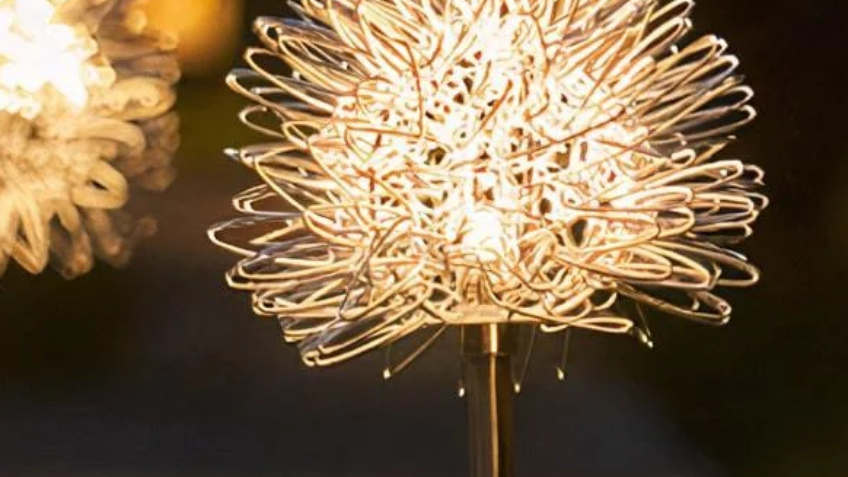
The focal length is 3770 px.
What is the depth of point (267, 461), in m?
1.604
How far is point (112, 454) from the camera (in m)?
1.609
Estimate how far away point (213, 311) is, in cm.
160.0
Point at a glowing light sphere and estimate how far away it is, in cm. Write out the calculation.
Position in the image: (491, 139)
Edge pixels: (255, 171), (748, 107)
Size in the image = √((748 - 255)² + (171 - 107)²) = 497 px
True size ≈ 13.3 cm
Distance = focal length · true size / size in the image = 3770 · 13.3 / 497 = 100.9 cm
